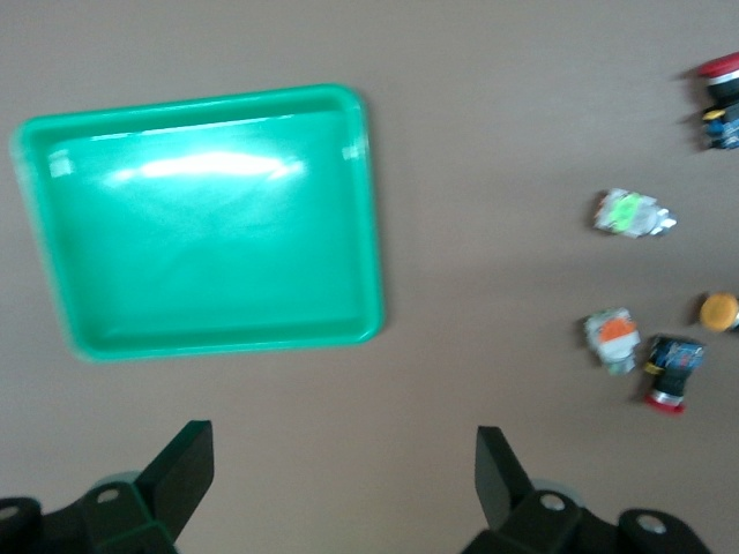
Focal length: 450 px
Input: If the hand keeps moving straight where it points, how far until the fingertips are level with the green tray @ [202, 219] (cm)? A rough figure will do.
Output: 30
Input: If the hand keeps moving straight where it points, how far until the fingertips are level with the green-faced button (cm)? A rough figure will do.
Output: 26
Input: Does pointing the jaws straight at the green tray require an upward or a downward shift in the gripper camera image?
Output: up
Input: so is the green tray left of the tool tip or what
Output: yes
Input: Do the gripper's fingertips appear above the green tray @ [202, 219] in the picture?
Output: no
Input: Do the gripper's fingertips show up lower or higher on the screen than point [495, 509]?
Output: higher
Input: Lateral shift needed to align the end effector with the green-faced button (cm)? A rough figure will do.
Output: right: 25
